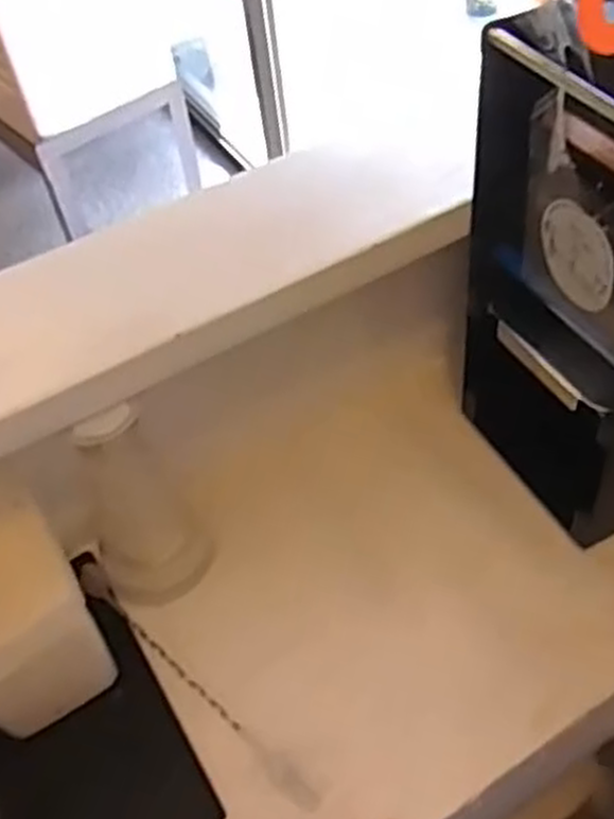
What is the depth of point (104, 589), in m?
0.73
